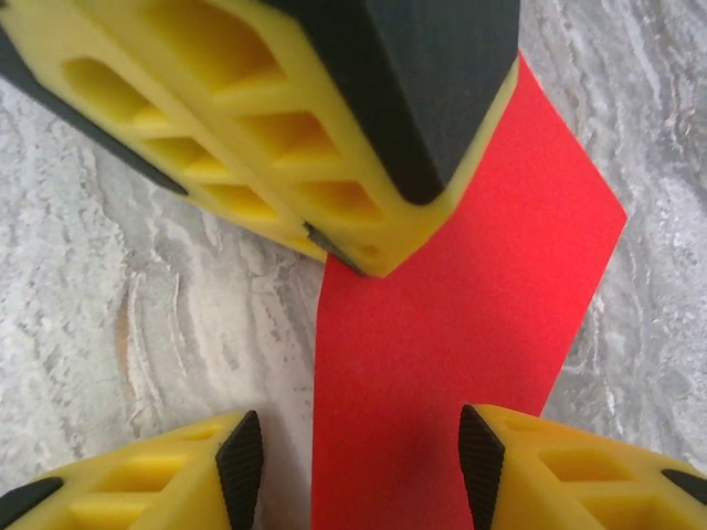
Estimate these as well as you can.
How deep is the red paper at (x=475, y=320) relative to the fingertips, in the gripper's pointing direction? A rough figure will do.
~3 cm.
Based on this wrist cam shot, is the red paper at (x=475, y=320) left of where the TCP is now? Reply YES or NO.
NO.
